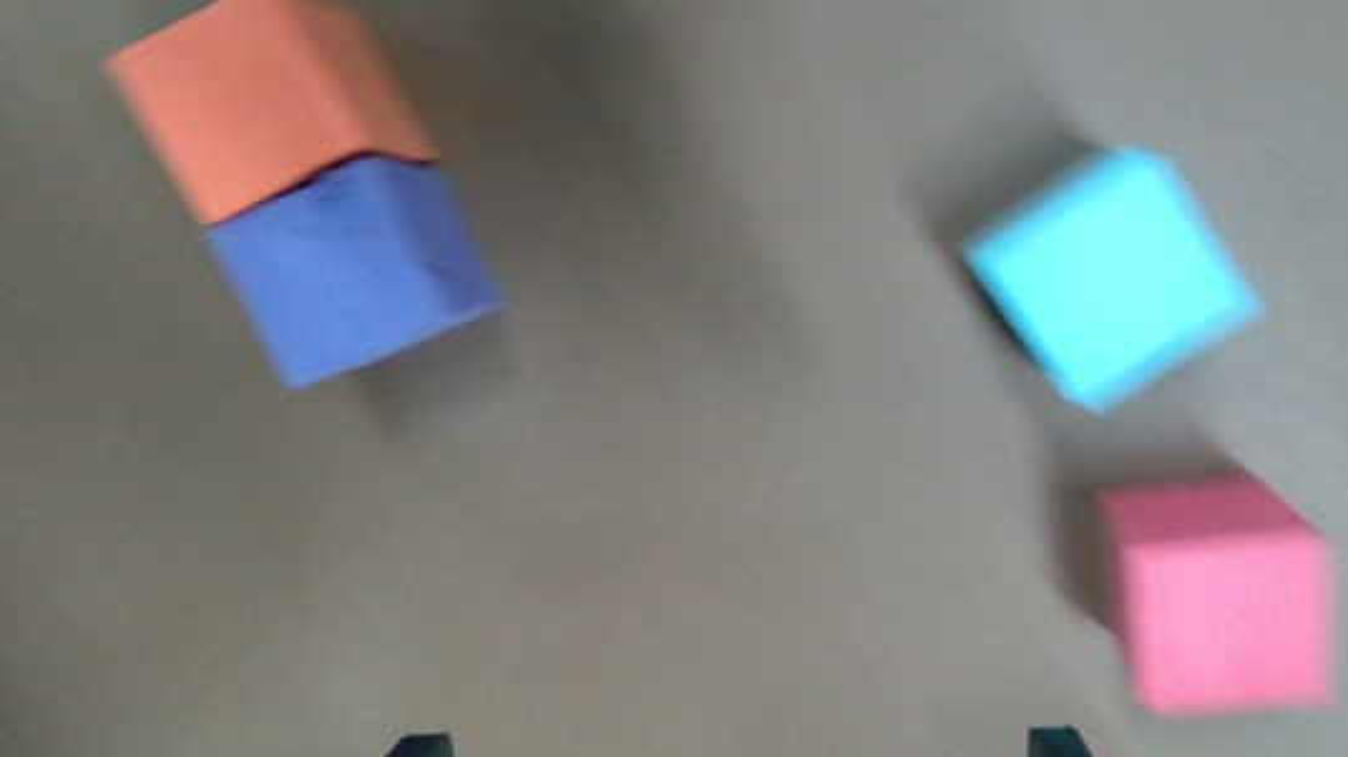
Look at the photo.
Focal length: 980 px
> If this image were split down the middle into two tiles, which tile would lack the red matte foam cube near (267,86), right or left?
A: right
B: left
A: right
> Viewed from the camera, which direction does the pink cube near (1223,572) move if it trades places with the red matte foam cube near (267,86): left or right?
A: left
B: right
A: left
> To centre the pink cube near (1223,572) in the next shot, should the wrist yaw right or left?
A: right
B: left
A: right
